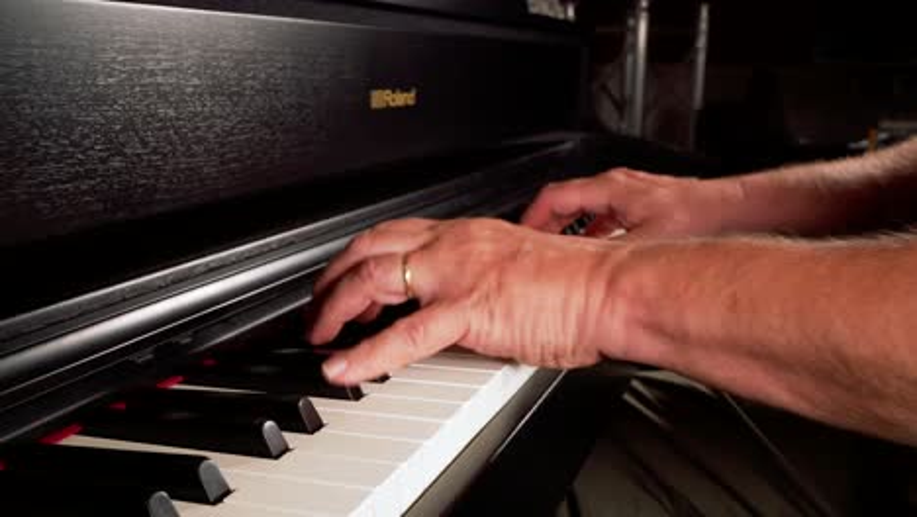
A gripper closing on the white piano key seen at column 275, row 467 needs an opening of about 0.7 inches.
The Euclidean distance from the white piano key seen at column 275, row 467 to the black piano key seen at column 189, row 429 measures 1.8 inches.
